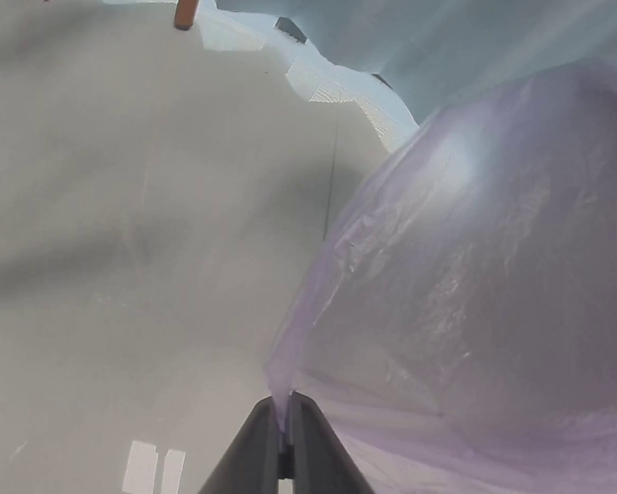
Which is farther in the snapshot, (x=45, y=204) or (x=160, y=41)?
(x=160, y=41)

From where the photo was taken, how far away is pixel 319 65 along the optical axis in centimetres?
42.7

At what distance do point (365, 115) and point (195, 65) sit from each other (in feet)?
0.880

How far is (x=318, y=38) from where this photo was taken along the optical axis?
355 millimetres

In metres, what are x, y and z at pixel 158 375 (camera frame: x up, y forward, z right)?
(-0.082, 0.147, -0.094)

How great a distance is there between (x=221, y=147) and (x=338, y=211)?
0.138m

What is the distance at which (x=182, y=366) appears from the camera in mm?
158

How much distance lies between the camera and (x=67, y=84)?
18.3 centimetres

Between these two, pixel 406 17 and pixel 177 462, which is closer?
pixel 177 462

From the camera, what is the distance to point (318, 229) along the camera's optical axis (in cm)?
26.9

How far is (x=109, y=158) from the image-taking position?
0.184 metres

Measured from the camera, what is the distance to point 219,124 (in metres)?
0.259

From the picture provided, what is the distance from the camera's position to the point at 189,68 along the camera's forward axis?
271mm

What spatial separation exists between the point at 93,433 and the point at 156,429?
0.128ft

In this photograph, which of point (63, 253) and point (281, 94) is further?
point (281, 94)

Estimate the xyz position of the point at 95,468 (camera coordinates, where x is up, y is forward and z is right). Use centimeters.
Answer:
(-13.0, 10.0, -12.1)

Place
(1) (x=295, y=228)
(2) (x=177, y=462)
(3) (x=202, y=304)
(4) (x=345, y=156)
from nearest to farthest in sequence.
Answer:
1. (2) (x=177, y=462)
2. (3) (x=202, y=304)
3. (1) (x=295, y=228)
4. (4) (x=345, y=156)

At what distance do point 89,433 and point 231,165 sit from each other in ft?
0.785

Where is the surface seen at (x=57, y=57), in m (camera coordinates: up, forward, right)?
(0.212, 0.184, -0.264)

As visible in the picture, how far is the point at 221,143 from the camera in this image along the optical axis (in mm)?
250

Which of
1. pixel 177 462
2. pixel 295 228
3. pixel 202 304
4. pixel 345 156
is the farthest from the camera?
pixel 345 156

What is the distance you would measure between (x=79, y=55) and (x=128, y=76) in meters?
0.071

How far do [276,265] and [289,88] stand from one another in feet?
0.869
